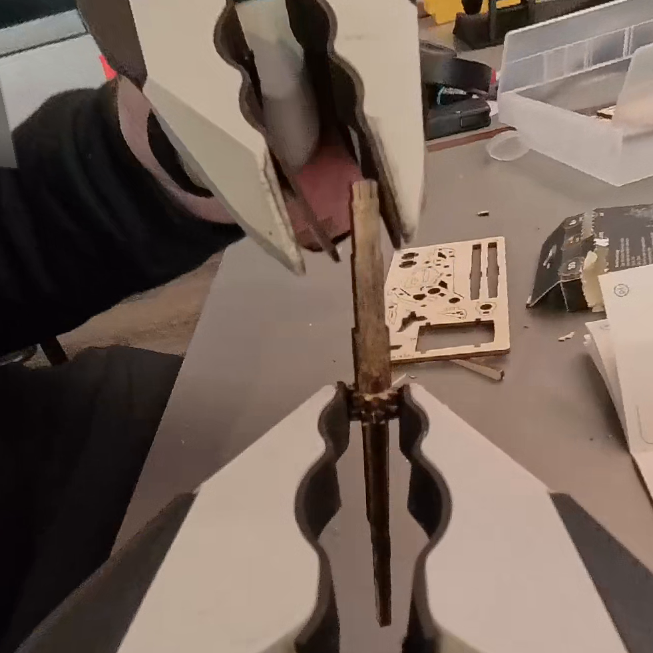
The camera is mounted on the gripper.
Q1. How far away from the viewer does the spot at <528, 268> sit?
[A] 3.5 inches [B] 1.7 inches [C] 15.7 inches [D] 7.4 inches
A1. C

Q2. Depth reading at the spot at <52, 299>?
[A] 12.8 inches [B] 6.6 inches
A2. A

Q3. Give me the range from the camera to the spot at <142, 484>.
[A] 25.2 inches [B] 11.9 inches [C] 2.7 inches [D] 5.7 inches
A3. B

Q4. Tell me how far into the scene the spot at <610, 37> sits, measured from the camera.
[A] 34.9 inches [B] 24.3 inches
A4. B

Q5. Tell me the distance between the spot at <8, 620> and the spot at <585, 161>.
[A] 21.5 inches [B] 40.2 inches
A5. A

Q6. Tell me the distance from the viewpoint to the spot at <585, 161>.
[A] 20.1 inches [B] 36.4 inches
A6. A

